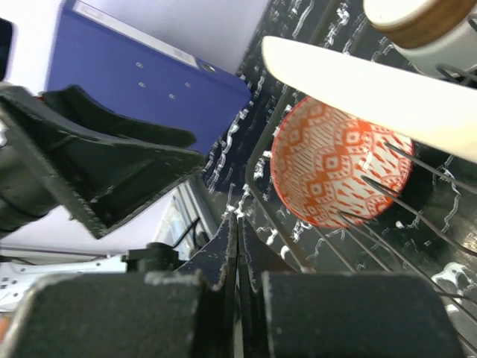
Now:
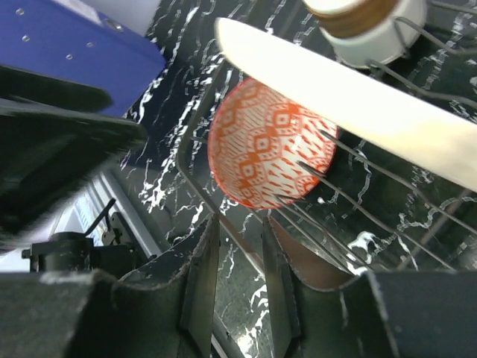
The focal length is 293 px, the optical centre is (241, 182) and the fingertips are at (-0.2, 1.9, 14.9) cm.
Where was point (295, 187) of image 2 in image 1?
[366, 207]
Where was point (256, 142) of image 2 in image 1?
[325, 161]
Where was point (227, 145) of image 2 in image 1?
[294, 163]
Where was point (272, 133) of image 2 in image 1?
[342, 151]
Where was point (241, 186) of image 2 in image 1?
[307, 204]
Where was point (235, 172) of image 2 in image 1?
[301, 190]
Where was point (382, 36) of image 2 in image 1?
[461, 40]
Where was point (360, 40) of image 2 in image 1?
[433, 48]
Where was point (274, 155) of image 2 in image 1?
[345, 174]
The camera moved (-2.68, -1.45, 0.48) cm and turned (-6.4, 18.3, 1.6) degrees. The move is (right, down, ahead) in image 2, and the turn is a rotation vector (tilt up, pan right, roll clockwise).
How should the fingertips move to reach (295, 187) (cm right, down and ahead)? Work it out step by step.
Match in image 1: (366, 207)
Lens distortion: small
Corrected for the turn = (366, 207) rotated by (6.4, -18.3, -1.6) degrees = (266, 171)
Disparity in x = 266 - 295 = -29 px
Pixels from centre = 266 - 241 = 25 px
Depth = (focal length × move right - pixels from centre × move ahead) / disparity = (293 × (-2.68) - 25 × 0.48) / (-29) = (-785.24 - 12) / (-29) = -797.24 / (-29) = 27.5 cm
Right of the camera = (x - centre x) × depth / focal length = (295 - 241) × 27.5 / 293 = 5.1 cm
Down from the camera = (y - centre y) × depth / focal length = (187 - 182) × 27.5 / 293 = 0.5 cm
Offset = (right, down, depth) - fingertips = (5.1, 0.5, 27.5) - (-0.2, 1.9, 14.9) = (5.3, -1.4, 12.6) cm
Between the fingers? no
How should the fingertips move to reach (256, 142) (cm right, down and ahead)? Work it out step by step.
Match in image 1: (325, 161)
Lens distortion: small
Corrected for the turn = (325, 161) rotated by (6.4, -18.3, -1.6) degrees = (229, 128)
Disparity in x = 229 - 256 = -27 px
Pixels from centre = 229 - 241 = -12 px
Depth = (focal length × move right - pixels from centre × move ahead) / disparity = (293 × (-2.68) - (-12) × 0.48) / (-27) = (-785.24 - (-5.76)) / (-27) = -779.48 / (-27) = 28.9 cm
Right of the camera = (x - centre x) × depth / focal length = (256 - 241) × 28.9 / 293 = 1.5 cm
Down from the camera = (y - centre y) × depth / focal length = (142 - 182) × 28.9 / 293 = -3.9 cm
Offset = (right, down, depth) - fingertips = (1.5, -3.9, 28.9) - (-0.2, 1.9, 14.9) = (1.7, -5.8, 14.0) cm
Between the fingers? no
